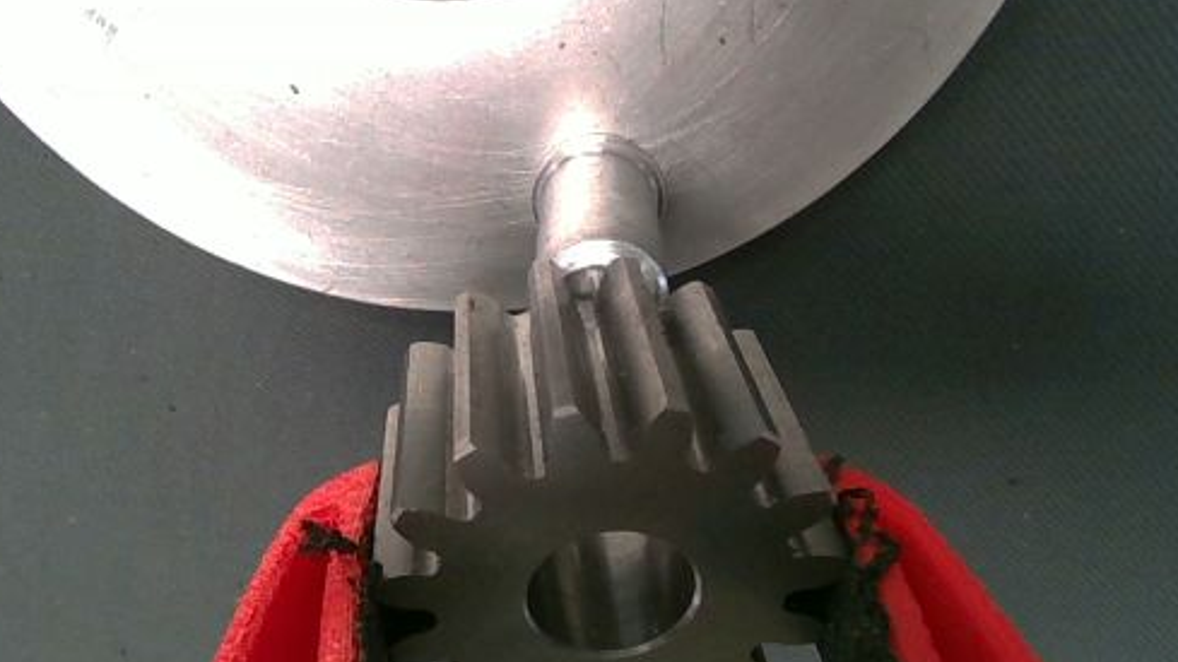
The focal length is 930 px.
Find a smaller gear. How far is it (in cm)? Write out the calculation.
Pixel: (608, 504)
Edges: (381, 500), (832, 500)
Span in pixels = 832 − 381 = 451 px
True span ≈ 3.7 cm
Depth = focal length × true span ÷ span in pixels = 930 × 3.7 ÷ 451 = 7.6 cm
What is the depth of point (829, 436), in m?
0.147
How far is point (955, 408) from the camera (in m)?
0.143
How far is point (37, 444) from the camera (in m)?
0.154
